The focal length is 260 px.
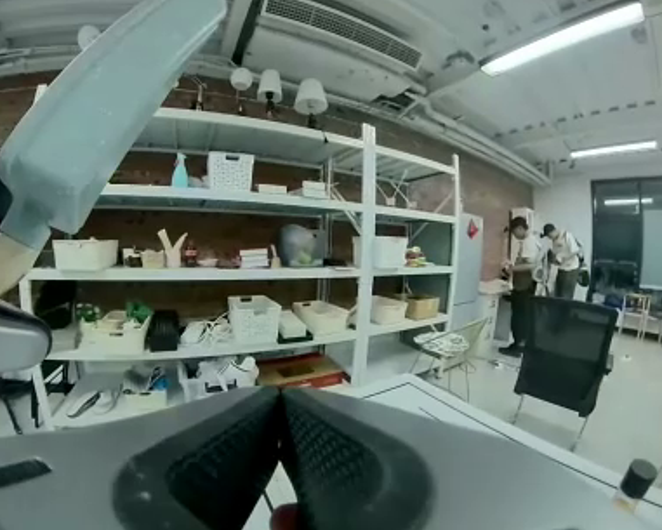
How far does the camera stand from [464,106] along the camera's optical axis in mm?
2846

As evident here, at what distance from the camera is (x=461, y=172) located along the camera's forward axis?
3322mm

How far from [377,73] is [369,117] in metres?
0.640

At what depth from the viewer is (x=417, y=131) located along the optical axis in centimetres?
286.3

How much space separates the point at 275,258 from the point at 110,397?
1360 mm

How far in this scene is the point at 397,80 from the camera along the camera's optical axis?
6.461 ft

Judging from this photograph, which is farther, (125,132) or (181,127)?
(181,127)

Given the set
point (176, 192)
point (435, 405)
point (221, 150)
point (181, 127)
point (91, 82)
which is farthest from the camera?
point (221, 150)

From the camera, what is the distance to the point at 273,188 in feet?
4.625

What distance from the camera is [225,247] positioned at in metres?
1.921

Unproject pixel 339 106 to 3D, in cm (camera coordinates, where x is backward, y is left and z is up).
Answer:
(-233.4, -12.8, 152.6)

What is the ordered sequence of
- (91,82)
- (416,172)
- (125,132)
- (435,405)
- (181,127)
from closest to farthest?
(91,82) → (125,132) → (435,405) → (181,127) → (416,172)

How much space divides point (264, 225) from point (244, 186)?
2.302 ft

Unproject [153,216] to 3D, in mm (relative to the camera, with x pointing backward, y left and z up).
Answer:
(-1612, 1280, 362)

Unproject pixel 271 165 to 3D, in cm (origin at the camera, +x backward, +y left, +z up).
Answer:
(-202.5, 46.6, 81.8)

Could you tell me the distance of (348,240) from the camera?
2.437 m

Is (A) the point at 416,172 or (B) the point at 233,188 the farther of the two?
(A) the point at 416,172

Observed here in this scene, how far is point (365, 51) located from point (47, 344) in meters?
2.382

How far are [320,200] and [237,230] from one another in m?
0.784

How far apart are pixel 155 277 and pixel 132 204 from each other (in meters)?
0.712

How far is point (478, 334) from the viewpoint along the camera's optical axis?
6.405 feet

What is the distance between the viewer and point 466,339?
1996mm

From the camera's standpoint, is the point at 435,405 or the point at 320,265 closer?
the point at 435,405
